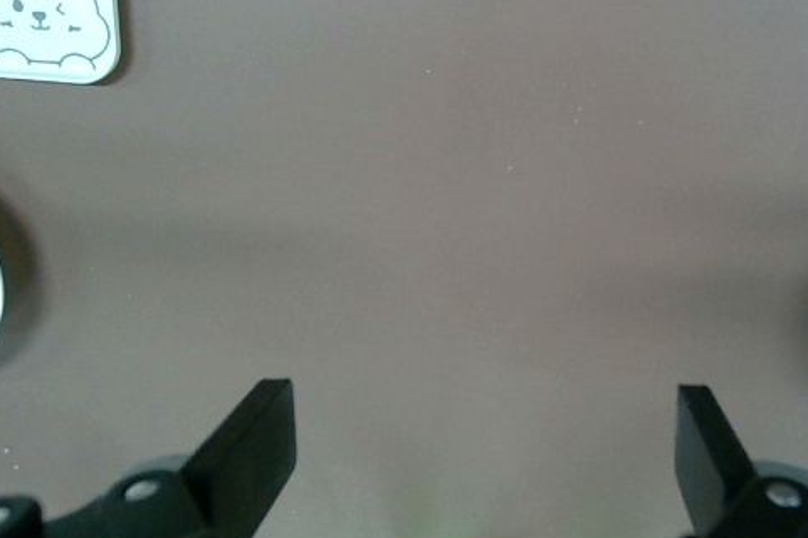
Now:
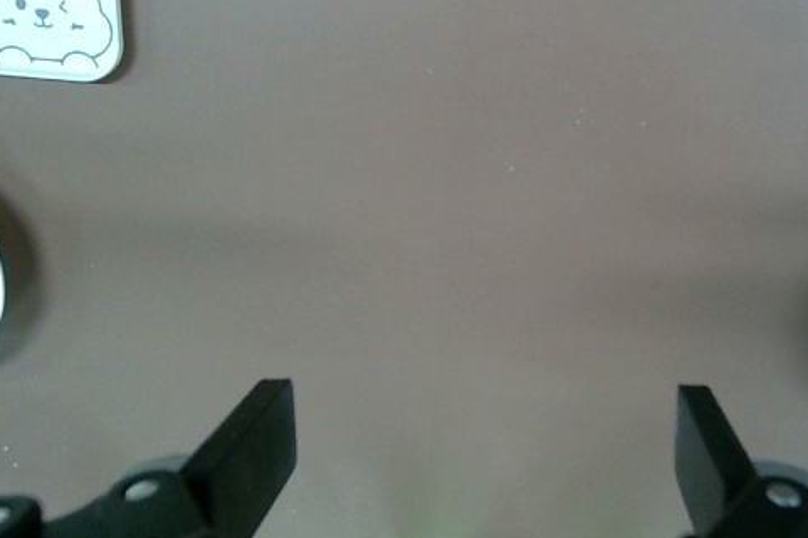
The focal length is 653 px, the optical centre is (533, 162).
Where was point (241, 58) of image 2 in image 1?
[238, 59]
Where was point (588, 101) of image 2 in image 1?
[586, 100]
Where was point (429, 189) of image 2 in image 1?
[427, 189]
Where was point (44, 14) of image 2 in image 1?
[41, 16]
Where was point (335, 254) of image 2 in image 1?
[333, 255]
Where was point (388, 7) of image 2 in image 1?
[385, 7]
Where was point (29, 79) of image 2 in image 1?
[26, 82]
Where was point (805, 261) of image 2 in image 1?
[804, 259]
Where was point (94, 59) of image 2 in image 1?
[92, 61]
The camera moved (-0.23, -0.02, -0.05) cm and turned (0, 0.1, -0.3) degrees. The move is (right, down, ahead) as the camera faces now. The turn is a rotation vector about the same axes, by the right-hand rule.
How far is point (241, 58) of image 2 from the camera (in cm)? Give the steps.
Same point in image 1: (238, 59)
Lens distortion: small
Without the rotation = (238, 59) rotated by (0, -0.1, 0.3) degrees = (237, 57)
Parallax in x = 237 - 241 = -4 px, too small to triangulate
Depth: about 54.4 cm
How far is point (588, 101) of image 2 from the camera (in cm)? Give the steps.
Same point in image 1: (586, 100)
Lens distortion: small
Without the rotation = (586, 100) rotated by (0, -0.1, 0.3) degrees = (585, 100)
Parallax in x = 585 - 588 = -3 px, too small to triangulate
Depth: about 54.4 cm
